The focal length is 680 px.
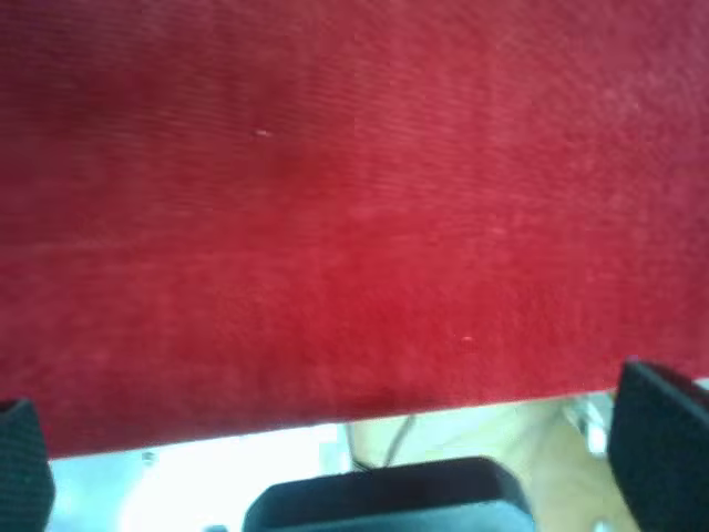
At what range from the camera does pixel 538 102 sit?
22.6 cm

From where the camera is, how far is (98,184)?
229 mm

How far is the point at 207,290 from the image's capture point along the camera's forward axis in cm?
24.6

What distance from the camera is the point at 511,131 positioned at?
9.05 inches

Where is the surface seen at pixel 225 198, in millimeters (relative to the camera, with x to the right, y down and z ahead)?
(-47, -28, 234)

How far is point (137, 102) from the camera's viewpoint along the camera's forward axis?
22.0 cm

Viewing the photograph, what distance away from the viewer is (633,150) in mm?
234

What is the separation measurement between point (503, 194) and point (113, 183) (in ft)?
0.437

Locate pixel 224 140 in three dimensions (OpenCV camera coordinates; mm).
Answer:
(-45, -46, 226)

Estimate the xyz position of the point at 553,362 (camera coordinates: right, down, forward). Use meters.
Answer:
(0.074, 0.032, 0.264)

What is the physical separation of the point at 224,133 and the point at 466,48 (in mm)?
83

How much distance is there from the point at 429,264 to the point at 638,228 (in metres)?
0.076

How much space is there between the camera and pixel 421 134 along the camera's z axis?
0.229 meters

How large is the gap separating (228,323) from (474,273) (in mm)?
92

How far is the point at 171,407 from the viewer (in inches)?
10.33

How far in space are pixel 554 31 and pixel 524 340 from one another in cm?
11.0

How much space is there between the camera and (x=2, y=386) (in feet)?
0.837

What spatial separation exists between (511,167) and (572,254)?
0.133 feet
